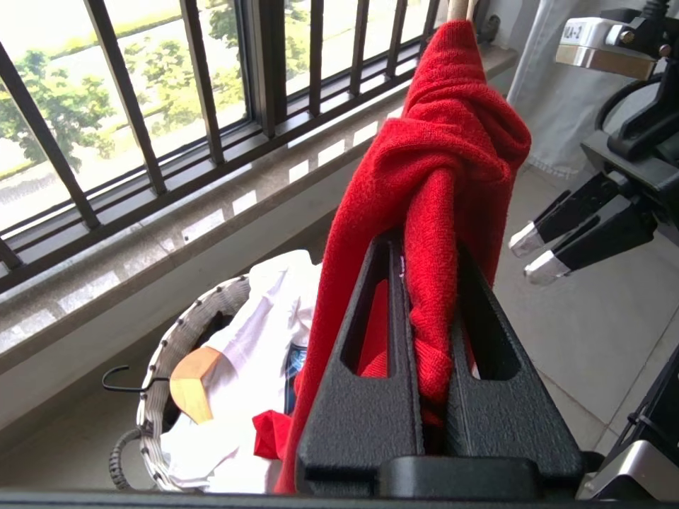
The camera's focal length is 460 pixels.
Operator: From this vantage point, how far off is the white printed T-shirt near <254, 318>?
Robot: 73.3 centimetres
Operator: Which object, the spot at pixel <201, 456> or the spot at pixel <627, 149>, has more distance to the camera?
Robot: The spot at pixel <201, 456>
Operator: How far is the spot at pixel <296, 184> from where the picture was taken?
Robot: 101.6 centimetres
Operator: Please tell me the depth of the spot at pixel <37, 424> as seen from the camera.
Robot: 92.4 centimetres
Operator: Less than 200 centimetres from the camera: is that where the spot at pixel <295, 300> is? Return a boolean.
Robot: True
Operator: Estimate the real-world distance between the white printed T-shirt near <254, 318> and the spot at pixel <296, 184>.
Robot: 38.2 centimetres
Operator: If you measured from the camera, would the spot at pixel <489, 22> or the spot at pixel <67, 389> be closer?
Robot: The spot at pixel <67, 389>
